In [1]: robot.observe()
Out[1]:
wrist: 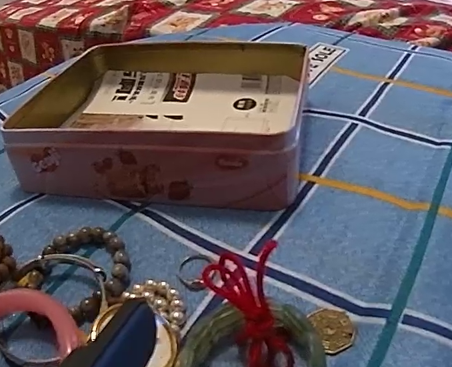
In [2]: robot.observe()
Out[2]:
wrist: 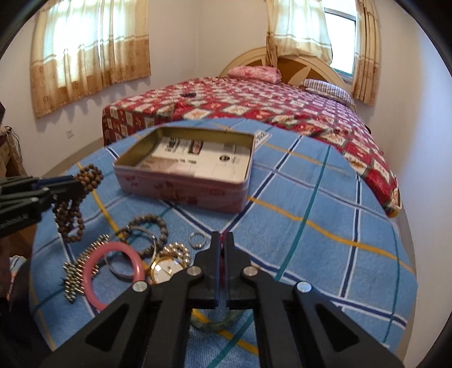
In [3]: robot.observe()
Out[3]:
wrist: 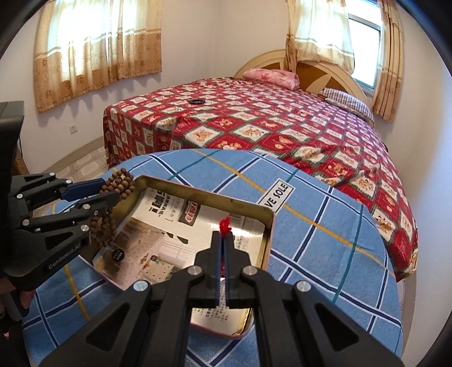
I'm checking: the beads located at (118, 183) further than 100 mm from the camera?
yes
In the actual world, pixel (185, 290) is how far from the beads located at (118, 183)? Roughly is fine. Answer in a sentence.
The straight-line distance between pixel (185, 290) and the beads located at (118, 183) is 157 mm.
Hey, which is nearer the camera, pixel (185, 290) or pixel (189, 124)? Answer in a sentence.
When pixel (185, 290) and pixel (189, 124) are compared by distance to the camera, the closer is pixel (185, 290).
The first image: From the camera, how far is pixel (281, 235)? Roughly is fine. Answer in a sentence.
The z-distance from the camera to pixel (281, 235) is 210 mm.
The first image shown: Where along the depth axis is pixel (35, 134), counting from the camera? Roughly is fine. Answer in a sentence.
Pixel (35, 134) has a depth from the camera of 235 mm.
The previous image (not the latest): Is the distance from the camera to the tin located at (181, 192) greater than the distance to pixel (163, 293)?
yes
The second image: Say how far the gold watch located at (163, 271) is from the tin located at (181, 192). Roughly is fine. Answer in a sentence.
The distance from the gold watch located at (163, 271) to the tin located at (181, 192) is 102 mm.
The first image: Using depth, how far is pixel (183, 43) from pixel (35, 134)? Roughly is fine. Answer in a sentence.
The vector from pixel (183, 43) to pixel (35, 134) has a length of 158 mm.
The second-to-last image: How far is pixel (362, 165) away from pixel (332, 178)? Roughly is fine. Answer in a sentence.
Pixel (362, 165) and pixel (332, 178) are 194 mm apart.
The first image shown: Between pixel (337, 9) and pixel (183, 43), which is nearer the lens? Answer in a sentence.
Pixel (183, 43) and pixel (337, 9) differ in depth, and the closer of them is pixel (183, 43).
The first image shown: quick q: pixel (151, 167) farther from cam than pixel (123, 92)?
no
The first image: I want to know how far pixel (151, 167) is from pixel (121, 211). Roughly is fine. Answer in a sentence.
distance from pixel (151, 167) to pixel (121, 211) is roughly 34 mm
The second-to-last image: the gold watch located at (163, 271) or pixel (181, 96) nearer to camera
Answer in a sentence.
Of the gold watch located at (163, 271) and pixel (181, 96), the shallower in depth is the gold watch located at (163, 271).
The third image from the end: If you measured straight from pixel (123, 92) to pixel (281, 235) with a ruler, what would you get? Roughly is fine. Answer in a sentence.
Pixel (123, 92) and pixel (281, 235) are 222 mm apart.
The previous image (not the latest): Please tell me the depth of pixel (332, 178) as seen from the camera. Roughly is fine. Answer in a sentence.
The estimated depth of pixel (332, 178) from the camera is 260 mm.
